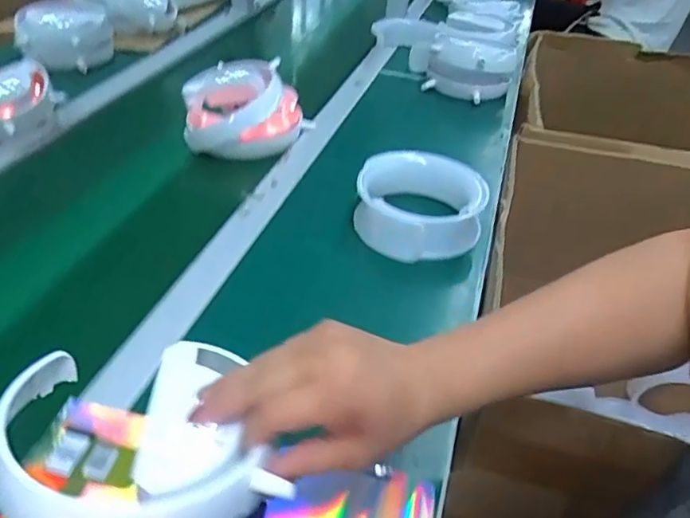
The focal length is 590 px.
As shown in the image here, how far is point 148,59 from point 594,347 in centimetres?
96.9

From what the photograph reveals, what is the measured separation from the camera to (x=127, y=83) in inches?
41.14

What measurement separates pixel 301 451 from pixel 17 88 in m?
0.695

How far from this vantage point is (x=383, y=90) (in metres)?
1.008

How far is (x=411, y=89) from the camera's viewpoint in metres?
1.029

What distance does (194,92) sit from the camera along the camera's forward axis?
0.841m

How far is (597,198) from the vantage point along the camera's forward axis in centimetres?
86.1

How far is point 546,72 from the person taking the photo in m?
1.118

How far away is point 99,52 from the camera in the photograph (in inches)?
39.21

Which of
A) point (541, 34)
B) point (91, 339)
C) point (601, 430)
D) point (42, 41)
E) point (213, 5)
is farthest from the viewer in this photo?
point (213, 5)

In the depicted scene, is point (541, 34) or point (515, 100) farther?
point (541, 34)

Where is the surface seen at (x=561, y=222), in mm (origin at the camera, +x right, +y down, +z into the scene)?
(341, -57, 926)

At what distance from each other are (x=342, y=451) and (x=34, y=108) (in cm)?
68.9

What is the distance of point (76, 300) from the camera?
816 mm

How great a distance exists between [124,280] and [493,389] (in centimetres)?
62.3

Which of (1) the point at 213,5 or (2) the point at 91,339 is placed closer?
(2) the point at 91,339

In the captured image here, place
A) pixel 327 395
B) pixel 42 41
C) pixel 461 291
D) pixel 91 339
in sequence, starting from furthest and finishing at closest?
pixel 42 41
pixel 91 339
pixel 461 291
pixel 327 395

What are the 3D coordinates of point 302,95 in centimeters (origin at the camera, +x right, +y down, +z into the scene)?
(-17.8, -68.5, 245.9)

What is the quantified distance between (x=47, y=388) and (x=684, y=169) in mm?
771

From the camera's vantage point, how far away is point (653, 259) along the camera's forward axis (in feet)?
1.355

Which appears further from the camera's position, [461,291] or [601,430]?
[461,291]

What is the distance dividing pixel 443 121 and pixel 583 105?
0.315m

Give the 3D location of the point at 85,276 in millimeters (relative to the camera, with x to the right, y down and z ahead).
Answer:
(-361, 24, 817)
